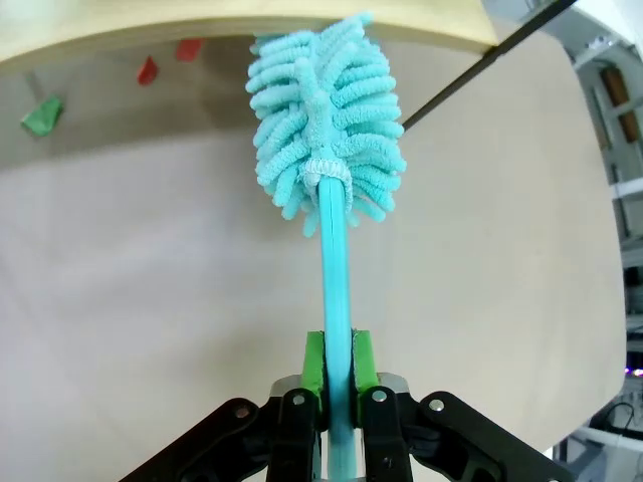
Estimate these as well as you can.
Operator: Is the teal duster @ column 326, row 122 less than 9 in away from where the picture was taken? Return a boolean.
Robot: true
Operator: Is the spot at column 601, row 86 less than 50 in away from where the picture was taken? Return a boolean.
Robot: false
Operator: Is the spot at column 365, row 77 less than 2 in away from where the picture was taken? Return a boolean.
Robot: false
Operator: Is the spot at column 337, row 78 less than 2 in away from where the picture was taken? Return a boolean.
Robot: false
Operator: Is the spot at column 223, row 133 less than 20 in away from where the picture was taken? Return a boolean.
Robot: true
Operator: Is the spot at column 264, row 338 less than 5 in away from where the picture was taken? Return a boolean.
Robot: false
